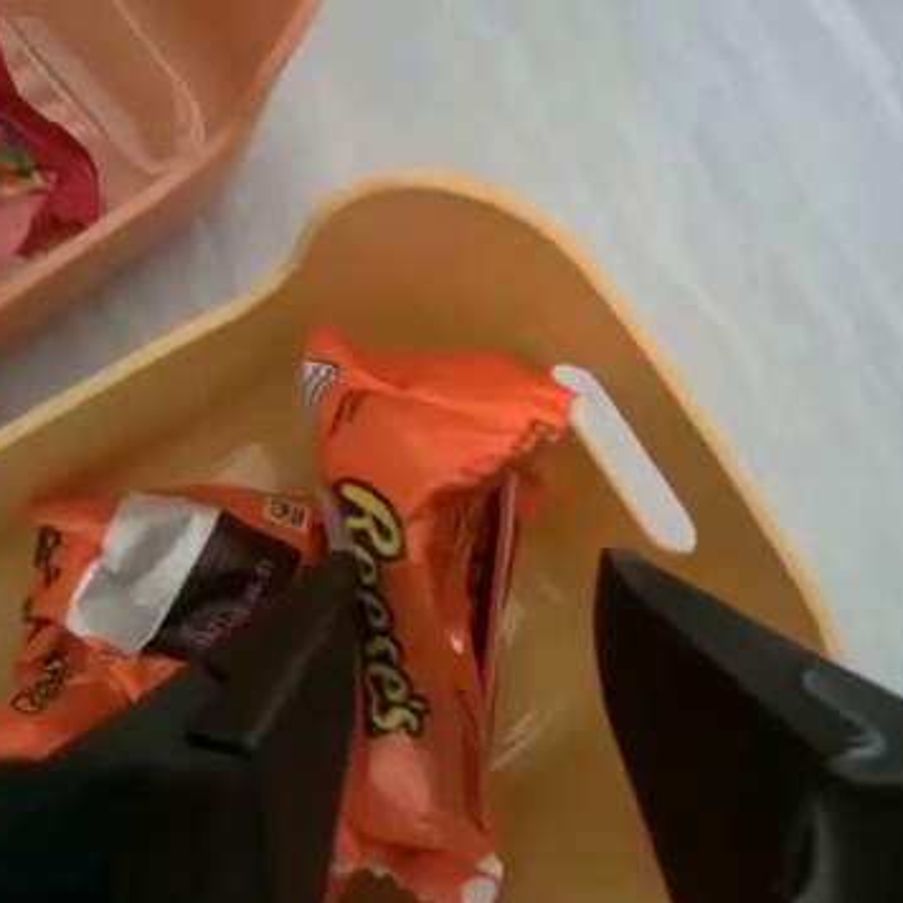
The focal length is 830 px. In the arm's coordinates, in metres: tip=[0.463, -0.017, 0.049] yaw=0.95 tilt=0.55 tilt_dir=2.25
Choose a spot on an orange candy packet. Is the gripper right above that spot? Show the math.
Orange candy packet: at (412, 549)
Spot straight below the gripper: (424, 598)
Error right in the image ~ -0.012 m
Error up in the image ~ 0.005 m
Image right, in the arm's axes = (cos(yaw), sin(yaw)) = (cos(0.95), sin(0.95)) = (0.582, 0.813)
Image up, in the arm's axes = (-sin(yaw), cos(yaw)) = (-0.813, 0.582)
Move = error right * image right + error up * image up = -0.012 * (0.582, 0.813) + 0.005 * (-0.813, 0.582) = (-0.011, -0.007) m
Target = tip + move = (0.463, -0.017) + (-0.011, -0.007) = (0.452, -0.024) m
Length of the move = sqrt((-0.011)**2 + (-0.007)**2) = 0.013 m
Lined up (within 0.02 m)? 0.013 < 0.02, so yes
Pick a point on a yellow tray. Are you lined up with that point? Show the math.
Yellow tray: at (440, 206)
Spot straight below the gripper: (424, 598)
Error right in the image ~ -0.009 m
Error up in the image ~ 0.050 m
Image right, in the arm's axes = (cos(yaw), sin(yaw)) = (cos(0.95), sin(0.95)) = (0.582, 0.813)
Image up, in the arm's axes = (-sin(yaw), cos(yaw)) = (-0.813, 0.582)
Move = error right * image right + error up * image up = -0.009 * (0.582, 0.813) + 0.050 * (-0.813, 0.582) = (-0.046, 0.022) m
Target = tip + move = (0.463, -0.017) + (-0.046, 0.022) = (0.417, 0.005) m
Length of the move = sqrt((-0.046)**2 + 0.022**2) = 0.051 m
Lined up (within 0.02 m)? 0.051 >= 0.02, so no
